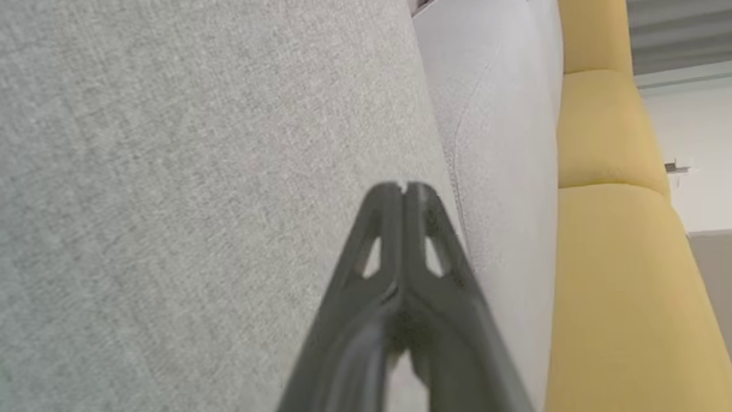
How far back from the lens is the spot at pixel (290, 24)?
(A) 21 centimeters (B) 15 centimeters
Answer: (A) 21 centimeters
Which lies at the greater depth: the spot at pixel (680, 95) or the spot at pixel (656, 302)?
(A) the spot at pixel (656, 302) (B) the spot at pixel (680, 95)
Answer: (B) the spot at pixel (680, 95)
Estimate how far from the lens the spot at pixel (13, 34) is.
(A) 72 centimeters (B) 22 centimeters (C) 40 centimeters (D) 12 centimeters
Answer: (D) 12 centimeters
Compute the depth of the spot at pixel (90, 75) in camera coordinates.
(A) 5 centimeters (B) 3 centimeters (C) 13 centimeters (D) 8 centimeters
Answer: (C) 13 centimeters
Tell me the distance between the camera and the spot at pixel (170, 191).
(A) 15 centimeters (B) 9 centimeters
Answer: (A) 15 centimeters
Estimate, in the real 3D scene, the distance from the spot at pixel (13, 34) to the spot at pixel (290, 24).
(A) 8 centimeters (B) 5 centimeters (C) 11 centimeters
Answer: (C) 11 centimeters
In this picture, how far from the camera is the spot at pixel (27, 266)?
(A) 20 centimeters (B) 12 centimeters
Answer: (B) 12 centimeters
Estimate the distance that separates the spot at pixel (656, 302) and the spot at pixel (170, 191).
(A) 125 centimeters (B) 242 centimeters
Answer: (A) 125 centimeters
